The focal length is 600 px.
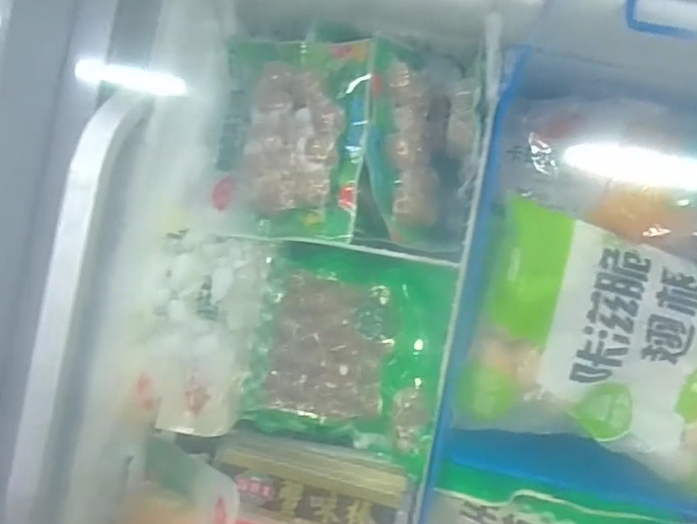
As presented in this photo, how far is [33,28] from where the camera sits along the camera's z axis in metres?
0.39

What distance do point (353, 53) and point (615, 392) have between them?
39.8cm

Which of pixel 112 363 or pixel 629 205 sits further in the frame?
pixel 629 205

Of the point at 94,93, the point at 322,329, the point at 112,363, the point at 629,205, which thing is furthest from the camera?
the point at 629,205

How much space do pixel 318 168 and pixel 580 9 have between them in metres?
0.25

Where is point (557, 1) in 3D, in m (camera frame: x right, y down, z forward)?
(0.169, -0.211, 0.487)

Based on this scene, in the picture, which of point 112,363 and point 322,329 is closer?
point 112,363

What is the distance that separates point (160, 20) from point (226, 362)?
1.003ft

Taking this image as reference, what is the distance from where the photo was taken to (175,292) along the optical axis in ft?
1.83

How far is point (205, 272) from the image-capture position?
0.56 meters

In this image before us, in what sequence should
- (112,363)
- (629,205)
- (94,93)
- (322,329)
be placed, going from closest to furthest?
(94,93)
(112,363)
(322,329)
(629,205)

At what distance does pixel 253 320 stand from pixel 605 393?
1.084ft

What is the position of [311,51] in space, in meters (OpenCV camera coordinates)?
(-0.035, -0.203, 0.582)

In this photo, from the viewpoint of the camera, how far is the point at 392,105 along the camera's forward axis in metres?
0.58

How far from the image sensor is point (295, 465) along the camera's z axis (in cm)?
50.5

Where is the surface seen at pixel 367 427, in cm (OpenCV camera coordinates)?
(1.8, 16.0, 58.2)

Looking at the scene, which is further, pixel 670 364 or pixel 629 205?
pixel 629 205

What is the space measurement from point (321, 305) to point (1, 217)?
27.8 centimetres

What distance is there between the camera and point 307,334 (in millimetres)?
563

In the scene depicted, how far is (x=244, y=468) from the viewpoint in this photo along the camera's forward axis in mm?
498

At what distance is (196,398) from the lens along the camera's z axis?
1.813ft

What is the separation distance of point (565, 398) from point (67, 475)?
420 millimetres

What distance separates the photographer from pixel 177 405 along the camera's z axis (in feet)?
1.84
